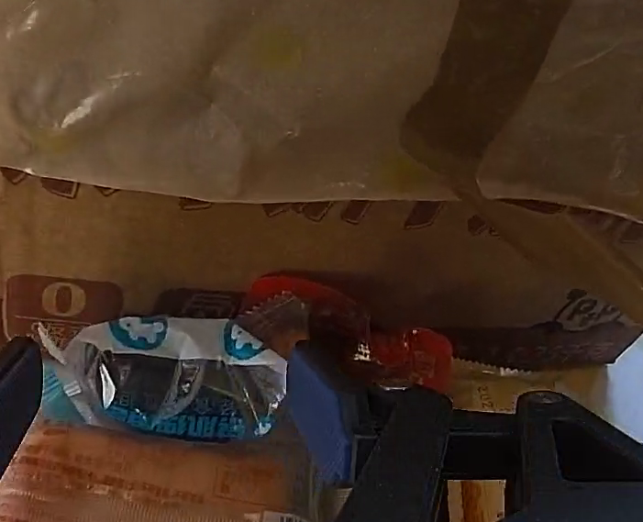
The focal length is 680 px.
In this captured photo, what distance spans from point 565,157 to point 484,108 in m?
0.037

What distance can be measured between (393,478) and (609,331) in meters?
0.237

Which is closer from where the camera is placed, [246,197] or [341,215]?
[246,197]

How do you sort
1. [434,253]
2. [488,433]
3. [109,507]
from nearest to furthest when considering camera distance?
[488,433], [109,507], [434,253]

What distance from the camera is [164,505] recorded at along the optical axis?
0.558 ft

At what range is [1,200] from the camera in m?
0.159

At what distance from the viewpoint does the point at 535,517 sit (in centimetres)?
7.1

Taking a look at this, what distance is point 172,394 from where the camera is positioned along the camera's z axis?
183 millimetres

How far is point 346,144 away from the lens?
0.160m

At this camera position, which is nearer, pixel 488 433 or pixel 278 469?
pixel 488 433

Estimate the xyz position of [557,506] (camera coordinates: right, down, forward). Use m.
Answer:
(0.028, 0.028, 0.073)

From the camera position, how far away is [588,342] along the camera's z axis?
288 mm

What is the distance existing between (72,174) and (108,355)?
0.054 meters

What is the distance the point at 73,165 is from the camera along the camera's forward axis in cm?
15.1

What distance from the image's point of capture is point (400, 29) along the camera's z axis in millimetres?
141

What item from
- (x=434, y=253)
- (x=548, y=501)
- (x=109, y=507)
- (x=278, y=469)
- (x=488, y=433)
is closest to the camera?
(x=548, y=501)

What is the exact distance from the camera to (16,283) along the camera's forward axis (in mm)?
186

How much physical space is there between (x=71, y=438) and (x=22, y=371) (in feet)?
0.218

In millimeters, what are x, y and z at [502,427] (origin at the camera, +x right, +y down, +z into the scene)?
(29, 26, 103)

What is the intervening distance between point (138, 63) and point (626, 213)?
0.161 m

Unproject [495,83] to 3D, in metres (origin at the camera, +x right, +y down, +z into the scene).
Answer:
(0.043, -0.041, 0.158)

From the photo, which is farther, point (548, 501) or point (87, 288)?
point (87, 288)
